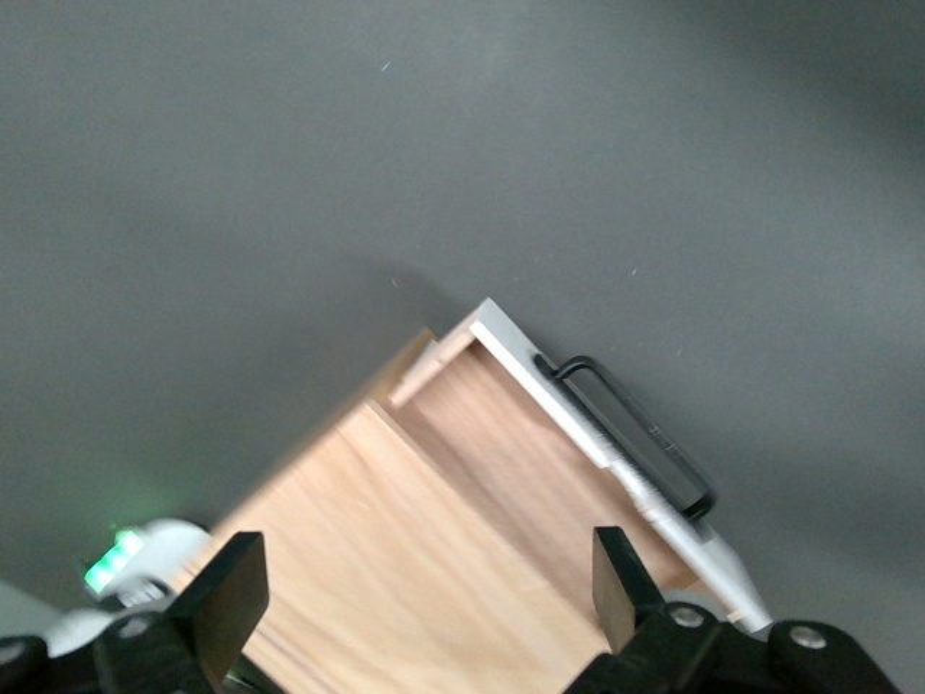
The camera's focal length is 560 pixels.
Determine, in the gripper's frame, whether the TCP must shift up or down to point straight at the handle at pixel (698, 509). Down
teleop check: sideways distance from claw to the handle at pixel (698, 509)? Right by 19.5 centimetres
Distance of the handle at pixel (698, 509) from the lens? Approximately 44.7 centimetres
